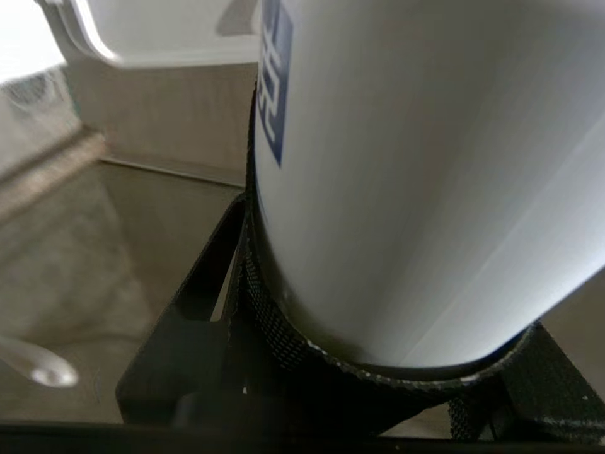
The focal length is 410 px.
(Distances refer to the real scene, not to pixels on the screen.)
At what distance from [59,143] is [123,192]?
0.16 metres

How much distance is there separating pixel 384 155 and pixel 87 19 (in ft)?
1.11

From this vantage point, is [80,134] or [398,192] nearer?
[398,192]

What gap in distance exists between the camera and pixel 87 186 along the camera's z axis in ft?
2.58

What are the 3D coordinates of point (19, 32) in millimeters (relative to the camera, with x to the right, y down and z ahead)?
(-208, -143, 296)

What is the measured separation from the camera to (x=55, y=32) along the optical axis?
317 millimetres

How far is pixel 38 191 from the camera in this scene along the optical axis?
72.1 cm

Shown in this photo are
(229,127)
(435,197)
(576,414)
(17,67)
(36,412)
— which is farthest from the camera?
(229,127)

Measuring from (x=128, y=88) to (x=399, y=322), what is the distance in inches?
30.96

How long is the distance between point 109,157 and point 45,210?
0.573 ft

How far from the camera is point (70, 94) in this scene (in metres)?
0.77

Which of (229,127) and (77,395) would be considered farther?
(229,127)

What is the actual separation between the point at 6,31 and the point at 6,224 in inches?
20.02

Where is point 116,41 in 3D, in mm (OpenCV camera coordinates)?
(-142, -142, 308)

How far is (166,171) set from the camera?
80.7cm

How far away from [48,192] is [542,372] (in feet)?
2.73

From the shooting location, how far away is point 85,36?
1.022 ft

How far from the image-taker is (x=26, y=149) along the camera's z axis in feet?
2.44

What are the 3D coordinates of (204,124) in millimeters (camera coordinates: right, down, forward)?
(-172, -180, 714)

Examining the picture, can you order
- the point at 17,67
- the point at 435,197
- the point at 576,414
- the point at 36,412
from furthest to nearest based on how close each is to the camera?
the point at 36,412 > the point at 17,67 > the point at 576,414 > the point at 435,197

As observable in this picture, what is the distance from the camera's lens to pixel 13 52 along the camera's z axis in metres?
0.30

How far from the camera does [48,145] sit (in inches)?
30.28

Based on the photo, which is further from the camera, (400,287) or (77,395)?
(77,395)
